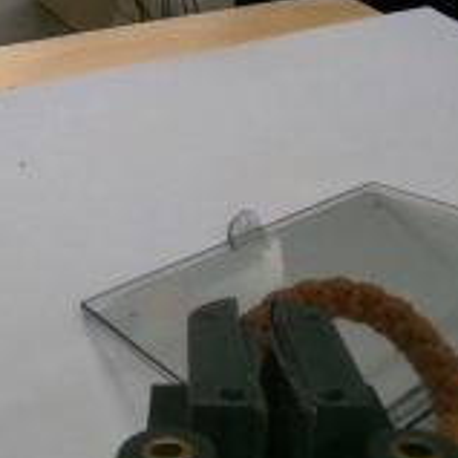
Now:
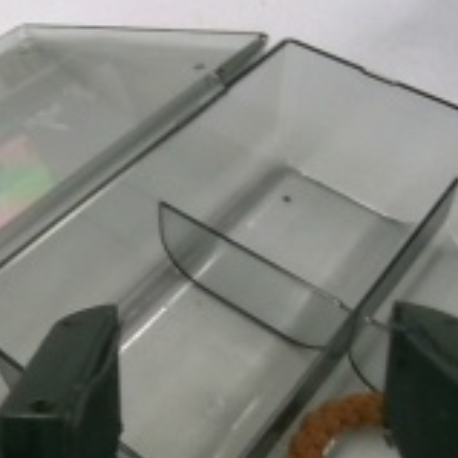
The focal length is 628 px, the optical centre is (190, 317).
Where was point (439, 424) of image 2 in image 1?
on the gripper
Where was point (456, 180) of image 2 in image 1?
out of view
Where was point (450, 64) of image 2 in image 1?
out of view
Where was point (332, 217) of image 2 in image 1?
out of view
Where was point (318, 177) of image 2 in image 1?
out of view
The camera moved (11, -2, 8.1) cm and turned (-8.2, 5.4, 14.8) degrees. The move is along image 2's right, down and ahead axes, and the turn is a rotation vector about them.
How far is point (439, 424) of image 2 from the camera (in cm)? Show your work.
Match in image 1: it moves with the camera, so can't triangulate
Depth ~ 8.2 cm
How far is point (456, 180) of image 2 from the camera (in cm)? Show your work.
Match in image 1: out of view, so can't triangulate
Depth ~ 17.3 cm
